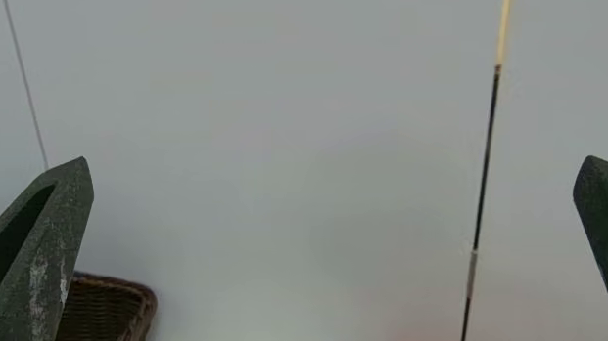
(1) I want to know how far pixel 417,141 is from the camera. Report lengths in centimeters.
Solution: 48.5 centimeters.
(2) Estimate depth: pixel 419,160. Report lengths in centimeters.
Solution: 49.3 centimeters.
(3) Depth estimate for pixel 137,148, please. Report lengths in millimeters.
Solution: 569 millimeters.
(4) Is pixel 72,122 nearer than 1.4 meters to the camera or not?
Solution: Yes.
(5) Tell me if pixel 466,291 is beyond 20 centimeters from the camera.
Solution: Yes.
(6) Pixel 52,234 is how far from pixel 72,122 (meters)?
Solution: 0.514 meters.
